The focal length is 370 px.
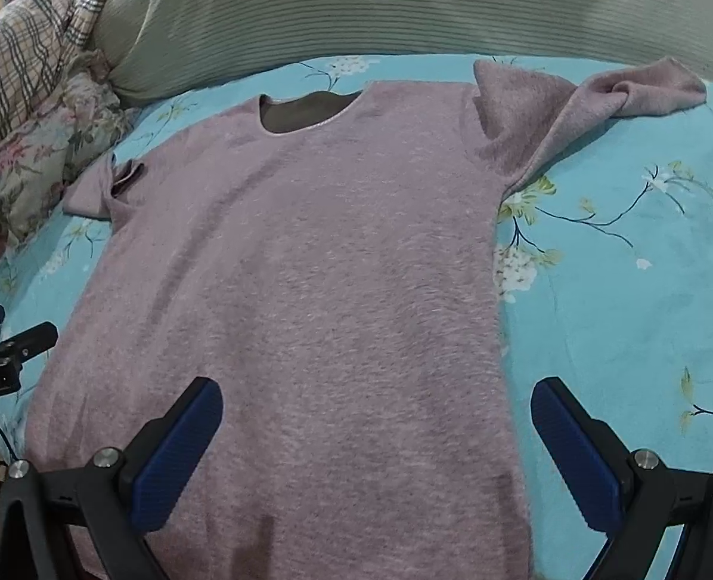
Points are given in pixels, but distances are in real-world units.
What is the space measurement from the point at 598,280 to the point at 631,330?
4.1cm

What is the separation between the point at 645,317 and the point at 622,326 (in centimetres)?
2.0

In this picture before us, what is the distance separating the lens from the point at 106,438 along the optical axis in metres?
0.207

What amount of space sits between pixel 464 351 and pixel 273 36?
57.2cm

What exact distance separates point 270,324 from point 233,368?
3.9cm

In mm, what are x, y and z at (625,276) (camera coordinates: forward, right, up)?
(197, 180, 7)

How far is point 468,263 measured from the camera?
0.744 ft

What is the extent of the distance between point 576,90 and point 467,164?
0.458ft

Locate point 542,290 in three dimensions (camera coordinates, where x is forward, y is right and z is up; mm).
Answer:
(211, 117, -1)

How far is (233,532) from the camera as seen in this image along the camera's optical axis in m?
0.160

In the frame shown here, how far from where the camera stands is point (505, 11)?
381 mm

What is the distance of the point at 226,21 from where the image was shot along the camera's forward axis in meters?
0.467

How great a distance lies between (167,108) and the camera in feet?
1.862

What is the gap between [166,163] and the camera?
1.385 ft

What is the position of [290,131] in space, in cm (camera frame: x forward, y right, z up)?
(39.0, -7.8, 18.1)

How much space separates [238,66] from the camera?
539 mm

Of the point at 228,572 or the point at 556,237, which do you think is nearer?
the point at 228,572

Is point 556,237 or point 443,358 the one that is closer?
point 443,358

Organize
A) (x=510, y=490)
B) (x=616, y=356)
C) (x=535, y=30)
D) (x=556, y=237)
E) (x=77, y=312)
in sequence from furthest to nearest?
(x=535, y=30)
(x=77, y=312)
(x=556, y=237)
(x=616, y=356)
(x=510, y=490)

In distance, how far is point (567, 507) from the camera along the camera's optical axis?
0.136 m

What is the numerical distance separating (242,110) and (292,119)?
0.095m

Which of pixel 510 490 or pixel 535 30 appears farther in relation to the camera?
pixel 535 30

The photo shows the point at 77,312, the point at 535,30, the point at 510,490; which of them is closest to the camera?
the point at 510,490
